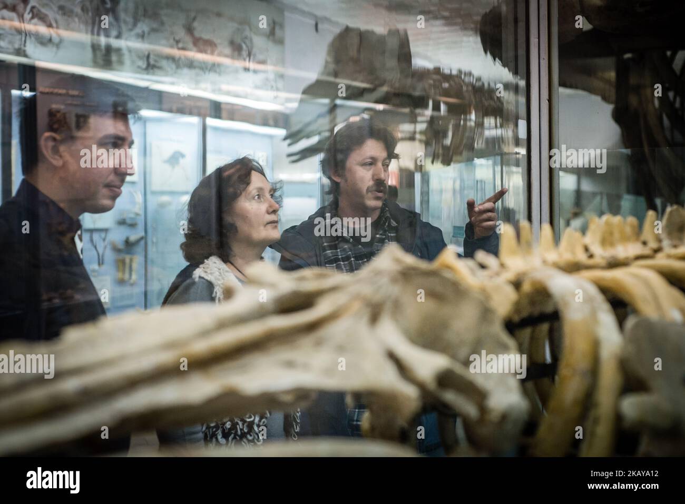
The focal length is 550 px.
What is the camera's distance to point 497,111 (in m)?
2.11

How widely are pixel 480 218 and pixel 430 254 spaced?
0.79ft

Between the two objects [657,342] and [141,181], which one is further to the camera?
[141,181]

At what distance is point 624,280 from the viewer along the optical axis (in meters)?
0.95

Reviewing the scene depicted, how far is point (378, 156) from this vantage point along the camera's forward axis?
1951mm

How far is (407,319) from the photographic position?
0.82m

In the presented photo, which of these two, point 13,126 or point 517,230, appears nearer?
point 13,126

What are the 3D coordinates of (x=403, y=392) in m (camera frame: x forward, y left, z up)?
(0.69, -0.08, -0.18)

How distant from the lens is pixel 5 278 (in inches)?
57.4

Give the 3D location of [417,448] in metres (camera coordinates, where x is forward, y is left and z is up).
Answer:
(1.42, -0.20, -0.51)

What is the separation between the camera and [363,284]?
2.66 feet

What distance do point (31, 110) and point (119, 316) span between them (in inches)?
44.5

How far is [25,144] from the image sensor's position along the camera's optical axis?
5.14ft

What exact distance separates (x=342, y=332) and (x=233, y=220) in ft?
3.56

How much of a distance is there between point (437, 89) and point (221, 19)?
829mm

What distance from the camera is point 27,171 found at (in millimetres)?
1553

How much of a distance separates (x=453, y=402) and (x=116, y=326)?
1.50ft

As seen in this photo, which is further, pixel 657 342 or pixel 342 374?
pixel 657 342

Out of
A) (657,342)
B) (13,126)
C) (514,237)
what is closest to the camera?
(657,342)

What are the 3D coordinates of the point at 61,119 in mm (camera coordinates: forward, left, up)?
(1620, 835, 394)

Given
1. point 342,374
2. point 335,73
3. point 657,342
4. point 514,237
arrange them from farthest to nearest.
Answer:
point 335,73 > point 514,237 > point 657,342 > point 342,374

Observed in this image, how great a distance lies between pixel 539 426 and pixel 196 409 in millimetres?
534

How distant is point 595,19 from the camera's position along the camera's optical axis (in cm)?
203
